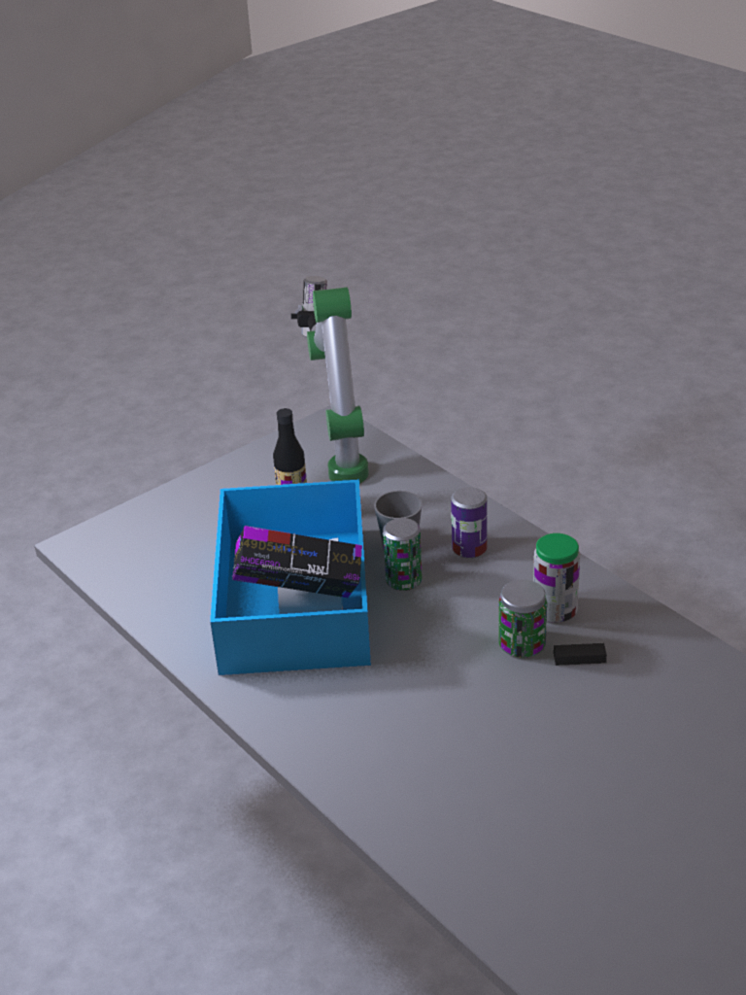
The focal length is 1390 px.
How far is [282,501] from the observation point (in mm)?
2620

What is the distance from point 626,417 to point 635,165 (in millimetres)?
1991

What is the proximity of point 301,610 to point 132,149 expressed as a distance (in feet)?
14.548

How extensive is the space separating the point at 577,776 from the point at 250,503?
836 mm

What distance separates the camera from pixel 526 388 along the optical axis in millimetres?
4515

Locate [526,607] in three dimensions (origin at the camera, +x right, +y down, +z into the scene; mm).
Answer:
(254, 182, 2299)

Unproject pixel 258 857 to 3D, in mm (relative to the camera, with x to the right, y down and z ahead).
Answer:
(-246, 777, 3008)

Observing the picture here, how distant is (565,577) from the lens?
237.0 centimetres

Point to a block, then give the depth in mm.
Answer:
(580, 654), 2337 mm

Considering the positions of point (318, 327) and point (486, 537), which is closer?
point (486, 537)

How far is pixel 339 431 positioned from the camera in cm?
272.7

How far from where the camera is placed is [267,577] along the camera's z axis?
233.7 centimetres

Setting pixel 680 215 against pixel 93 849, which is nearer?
pixel 93 849

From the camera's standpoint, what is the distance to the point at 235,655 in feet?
7.683

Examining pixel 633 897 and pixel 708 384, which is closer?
pixel 633 897

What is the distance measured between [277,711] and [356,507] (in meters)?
0.434

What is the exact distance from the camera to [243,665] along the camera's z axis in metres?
2.355

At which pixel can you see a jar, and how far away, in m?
(558, 574), 2.364 m

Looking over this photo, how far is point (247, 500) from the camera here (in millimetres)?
2615
